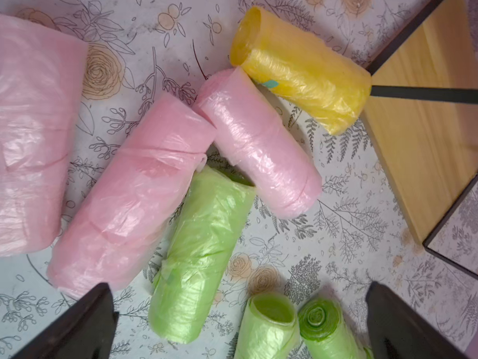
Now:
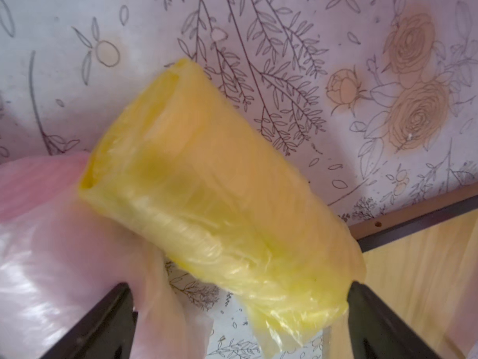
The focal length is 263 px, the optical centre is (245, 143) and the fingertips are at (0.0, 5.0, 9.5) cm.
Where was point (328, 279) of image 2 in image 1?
[357, 82]
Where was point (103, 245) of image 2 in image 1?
[252, 91]
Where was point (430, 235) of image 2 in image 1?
[402, 56]
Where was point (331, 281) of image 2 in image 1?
[359, 82]
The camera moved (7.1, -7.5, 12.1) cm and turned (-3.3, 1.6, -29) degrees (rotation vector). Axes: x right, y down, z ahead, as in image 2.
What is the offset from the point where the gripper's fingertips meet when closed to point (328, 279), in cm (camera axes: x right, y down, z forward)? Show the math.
Match in image 1: (357, 82)
Lens distortion: small, but non-square pixels can throw off triangulation
Depth by eye ≈ 11.6 cm
Right of the camera ≈ 3.7 cm
Down from the camera ≈ 5.6 cm
Offset = (right, down, depth) - fingertips = (3.7, 5.6, 11.6) - (0.0, 5.0, 9.5) = (3.7, 0.6, 2.1) cm
Would the fingertips close on that exact spot? no
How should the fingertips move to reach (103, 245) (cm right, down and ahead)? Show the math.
Match in image 1: (252, 91)
Lens distortion: small
With the camera's turn undone = (252, 91) rotated by (3.3, -1.6, 29) degrees = (273, 84)
Shift in x = 273 - 103 = 170 px
Pixels from centre = 273 - 245 = 28 px
Depth = (focal length * move right - pixels from centre * move ahead) / shift = (263 * 7.1 - 28 * 12.1) / 170 = (1867.3 - 338.8) / 170 = 1528.5 / 170 = 9.0 cm
Right of the camera ≈ -4.8 cm
Down from the camera ≈ 3.2 cm
Offset = (right, down, depth) - fingertips = (-4.8, 3.2, 9.0) - (0.0, 5.0, 9.5) = (-4.8, -1.8, -0.5) cm
Would the fingertips close on that exact spot? no
